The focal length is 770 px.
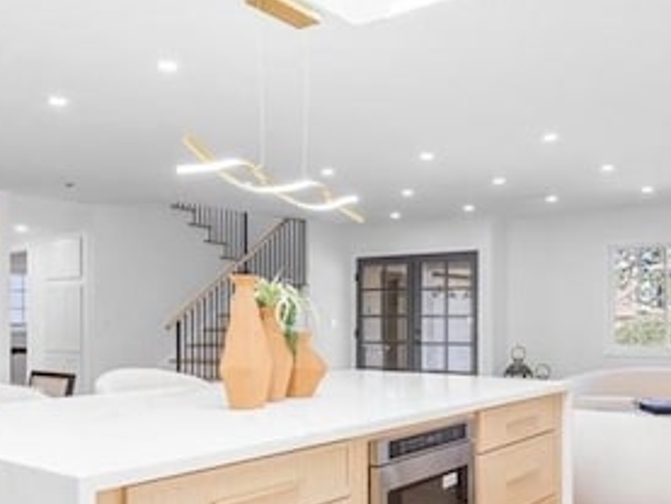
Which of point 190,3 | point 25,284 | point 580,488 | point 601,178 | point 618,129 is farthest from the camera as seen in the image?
point 25,284

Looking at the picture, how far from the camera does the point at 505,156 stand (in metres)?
5.84

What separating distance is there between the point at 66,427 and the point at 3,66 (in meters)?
2.47

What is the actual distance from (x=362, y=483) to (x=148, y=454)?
71cm

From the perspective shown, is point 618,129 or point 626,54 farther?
point 618,129

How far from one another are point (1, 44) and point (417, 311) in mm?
6842

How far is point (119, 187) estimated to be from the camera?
7294 mm

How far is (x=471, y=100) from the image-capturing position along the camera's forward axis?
14.3ft

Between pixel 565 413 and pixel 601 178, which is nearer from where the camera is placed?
pixel 565 413

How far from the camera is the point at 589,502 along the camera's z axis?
3.93 m

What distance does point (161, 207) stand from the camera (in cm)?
879

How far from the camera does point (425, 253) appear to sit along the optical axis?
968 cm

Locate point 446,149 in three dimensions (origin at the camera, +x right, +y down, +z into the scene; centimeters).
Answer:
(81, -71, 559)

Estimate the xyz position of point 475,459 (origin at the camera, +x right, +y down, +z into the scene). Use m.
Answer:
(0.49, 0.73, 2.59)

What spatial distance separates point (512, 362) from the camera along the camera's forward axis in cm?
891

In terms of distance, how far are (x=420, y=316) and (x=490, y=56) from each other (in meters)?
6.32

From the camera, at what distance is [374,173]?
6.51 metres

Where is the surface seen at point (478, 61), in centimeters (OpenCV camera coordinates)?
(68, -87, 371)

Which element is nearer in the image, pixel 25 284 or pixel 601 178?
pixel 601 178

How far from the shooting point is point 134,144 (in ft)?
18.1

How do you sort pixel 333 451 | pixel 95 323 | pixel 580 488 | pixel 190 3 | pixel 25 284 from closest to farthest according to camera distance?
pixel 333 451
pixel 190 3
pixel 580 488
pixel 95 323
pixel 25 284

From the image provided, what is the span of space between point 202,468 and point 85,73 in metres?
2.88

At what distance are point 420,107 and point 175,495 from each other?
11.0 feet
